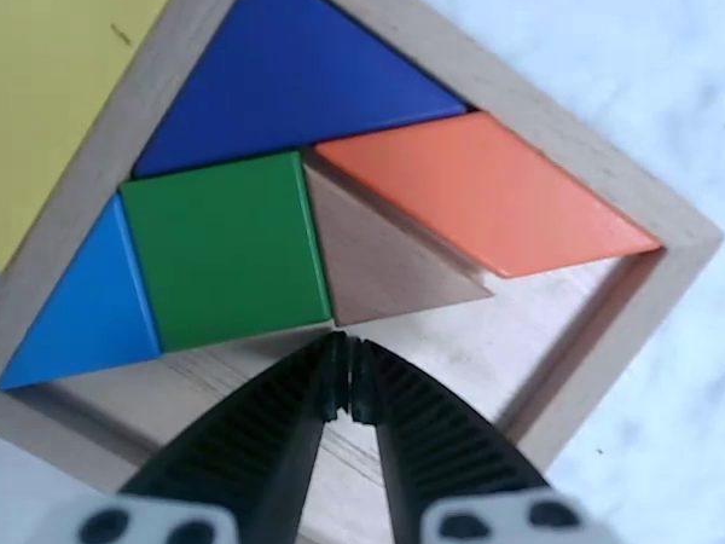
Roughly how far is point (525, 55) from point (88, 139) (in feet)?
0.30

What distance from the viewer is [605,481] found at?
13.6 cm

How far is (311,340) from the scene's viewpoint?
0.12 metres

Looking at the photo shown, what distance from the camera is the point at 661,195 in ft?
0.38

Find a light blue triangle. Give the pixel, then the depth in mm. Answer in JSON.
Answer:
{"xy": [83, 322], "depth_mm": 113}

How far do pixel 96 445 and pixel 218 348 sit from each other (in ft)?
0.11

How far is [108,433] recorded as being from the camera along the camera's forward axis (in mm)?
123

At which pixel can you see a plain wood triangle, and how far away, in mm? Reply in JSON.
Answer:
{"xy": [380, 266], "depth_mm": 113}

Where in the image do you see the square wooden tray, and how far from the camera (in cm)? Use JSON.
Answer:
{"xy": [602, 310], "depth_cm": 12.5}

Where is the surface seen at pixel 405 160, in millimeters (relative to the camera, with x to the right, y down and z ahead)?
(9, -23, 110)

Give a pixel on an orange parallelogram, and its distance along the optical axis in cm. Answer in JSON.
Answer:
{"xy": [481, 192], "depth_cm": 11.2}

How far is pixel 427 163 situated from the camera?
11.0 centimetres

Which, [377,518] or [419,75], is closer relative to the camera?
[419,75]

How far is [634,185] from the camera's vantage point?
0.12 metres

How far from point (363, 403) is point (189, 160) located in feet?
0.19

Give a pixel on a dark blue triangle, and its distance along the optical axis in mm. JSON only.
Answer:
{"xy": [294, 79], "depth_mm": 106}

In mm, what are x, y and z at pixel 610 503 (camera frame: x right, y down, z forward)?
(62, 58, 137)

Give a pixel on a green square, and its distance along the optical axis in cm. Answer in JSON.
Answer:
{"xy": [221, 248], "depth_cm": 11.1}

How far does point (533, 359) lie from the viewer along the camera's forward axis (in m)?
0.13

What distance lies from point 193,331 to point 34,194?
41mm

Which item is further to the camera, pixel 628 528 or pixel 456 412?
pixel 628 528

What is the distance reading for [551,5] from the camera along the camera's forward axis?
0.12 metres
